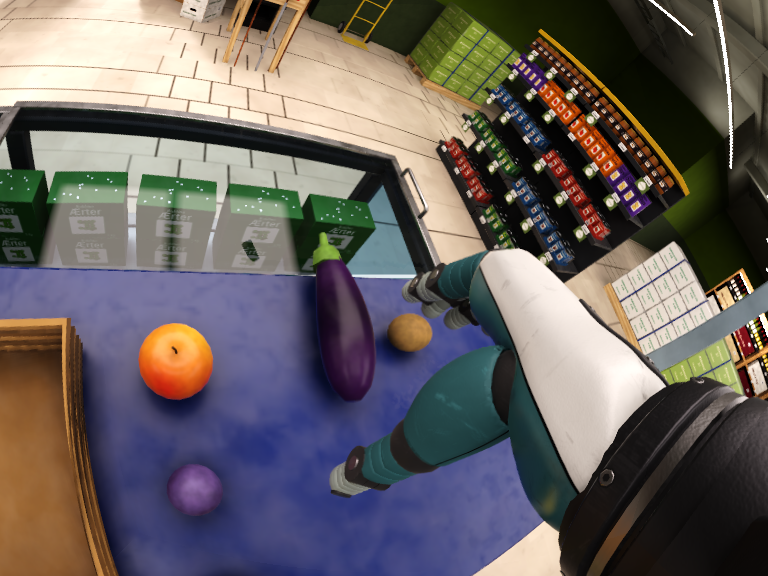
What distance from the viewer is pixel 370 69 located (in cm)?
394.5

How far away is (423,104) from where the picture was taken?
13.633 ft

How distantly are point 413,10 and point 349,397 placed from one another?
5849 millimetres

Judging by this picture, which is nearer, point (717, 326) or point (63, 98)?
point (63, 98)

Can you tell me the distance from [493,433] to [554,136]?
3.40 meters

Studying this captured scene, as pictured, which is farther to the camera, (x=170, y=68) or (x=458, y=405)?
(x=170, y=68)

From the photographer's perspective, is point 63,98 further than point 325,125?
No

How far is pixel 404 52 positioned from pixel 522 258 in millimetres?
6195

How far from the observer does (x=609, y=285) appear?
14.248 ft

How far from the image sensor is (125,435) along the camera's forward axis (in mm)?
258

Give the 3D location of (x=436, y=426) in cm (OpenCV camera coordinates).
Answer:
(1.6, 4.1, 10.1)

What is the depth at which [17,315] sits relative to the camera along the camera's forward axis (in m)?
0.23

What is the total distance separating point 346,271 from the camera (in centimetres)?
43.6

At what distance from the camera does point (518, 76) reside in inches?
103.76

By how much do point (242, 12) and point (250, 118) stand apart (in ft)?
3.27

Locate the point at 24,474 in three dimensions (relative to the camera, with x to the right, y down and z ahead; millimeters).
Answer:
(-317, 165, 174)

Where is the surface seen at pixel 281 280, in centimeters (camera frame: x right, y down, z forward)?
(-12.9, -0.9, 44.4)

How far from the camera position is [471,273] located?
14.9cm

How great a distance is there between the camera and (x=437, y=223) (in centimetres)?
282.8

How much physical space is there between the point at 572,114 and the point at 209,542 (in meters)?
3.04

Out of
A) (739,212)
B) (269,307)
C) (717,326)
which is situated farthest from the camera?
(739,212)

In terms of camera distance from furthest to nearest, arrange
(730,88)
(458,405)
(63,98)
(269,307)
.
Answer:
(730,88) → (63,98) → (269,307) → (458,405)

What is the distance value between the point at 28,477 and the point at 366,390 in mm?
362
